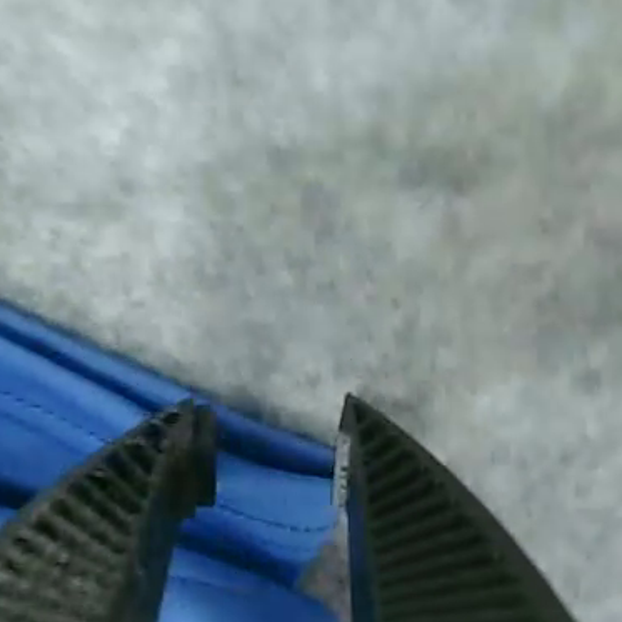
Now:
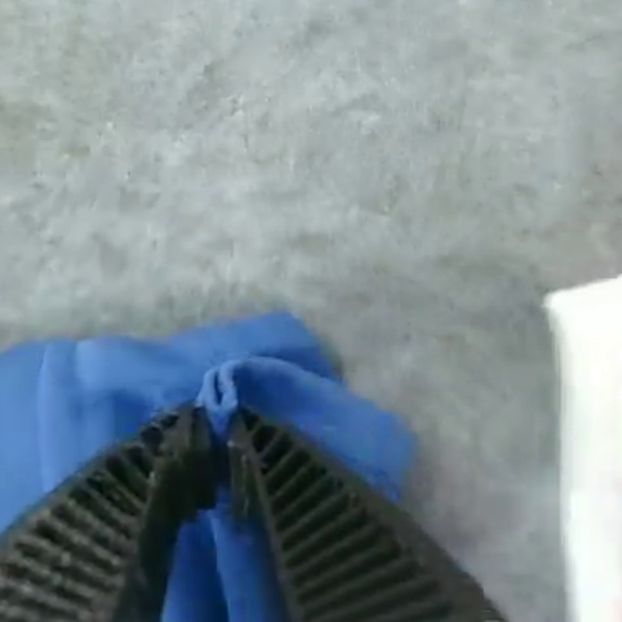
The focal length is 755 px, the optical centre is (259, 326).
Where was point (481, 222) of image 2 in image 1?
out of view
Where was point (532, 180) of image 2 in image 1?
out of view
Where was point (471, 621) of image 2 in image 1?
on the gripper
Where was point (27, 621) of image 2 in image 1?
on the gripper
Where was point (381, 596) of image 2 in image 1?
on the gripper
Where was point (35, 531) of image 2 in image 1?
on the gripper
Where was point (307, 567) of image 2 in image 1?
on the gripper
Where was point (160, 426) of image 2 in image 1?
on the gripper
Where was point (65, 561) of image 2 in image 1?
on the gripper
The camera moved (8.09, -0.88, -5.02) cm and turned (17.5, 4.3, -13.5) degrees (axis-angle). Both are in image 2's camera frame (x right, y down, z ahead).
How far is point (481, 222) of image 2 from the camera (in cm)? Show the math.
In image 1: out of view, so can't triangulate
Depth ≈ 15.1 cm
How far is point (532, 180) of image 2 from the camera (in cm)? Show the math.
In image 1: out of view, so can't triangulate
Depth ≈ 14.9 cm
